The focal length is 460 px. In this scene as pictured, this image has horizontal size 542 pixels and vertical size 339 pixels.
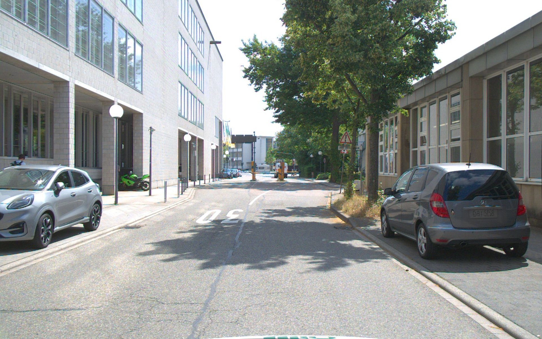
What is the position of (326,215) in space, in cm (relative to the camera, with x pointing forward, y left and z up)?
(1560, -173, -157)

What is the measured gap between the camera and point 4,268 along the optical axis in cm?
698

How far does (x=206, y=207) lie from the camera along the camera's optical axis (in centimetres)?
1806

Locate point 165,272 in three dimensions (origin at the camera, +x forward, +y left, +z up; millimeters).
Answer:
(6675, 1606, -1470)

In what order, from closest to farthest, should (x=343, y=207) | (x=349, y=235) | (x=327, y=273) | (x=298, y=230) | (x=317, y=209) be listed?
1. (x=327, y=273)
2. (x=349, y=235)
3. (x=298, y=230)
4. (x=343, y=207)
5. (x=317, y=209)

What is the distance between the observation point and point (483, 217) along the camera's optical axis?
7420 mm

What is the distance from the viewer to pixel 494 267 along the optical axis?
23.0 feet

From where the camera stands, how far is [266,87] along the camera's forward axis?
51412mm

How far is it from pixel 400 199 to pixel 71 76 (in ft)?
49.5

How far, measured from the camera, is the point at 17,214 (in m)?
8.18

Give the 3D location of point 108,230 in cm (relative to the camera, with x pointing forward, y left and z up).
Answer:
(1143, 420, -153)

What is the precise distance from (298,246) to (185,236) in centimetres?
286

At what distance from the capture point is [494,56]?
42.4ft

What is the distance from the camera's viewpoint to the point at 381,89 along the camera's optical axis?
46.5ft

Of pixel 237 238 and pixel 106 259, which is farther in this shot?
pixel 237 238

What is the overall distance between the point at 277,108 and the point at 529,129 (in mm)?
36312

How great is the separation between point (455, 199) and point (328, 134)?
46855 mm

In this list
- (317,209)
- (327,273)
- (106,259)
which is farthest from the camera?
(317,209)

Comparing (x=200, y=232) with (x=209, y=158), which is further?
(x=209, y=158)

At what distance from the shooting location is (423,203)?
26.2 ft

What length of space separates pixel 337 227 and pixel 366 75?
4.42 m

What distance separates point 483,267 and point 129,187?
2473cm

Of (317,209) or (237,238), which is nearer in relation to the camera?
(237,238)
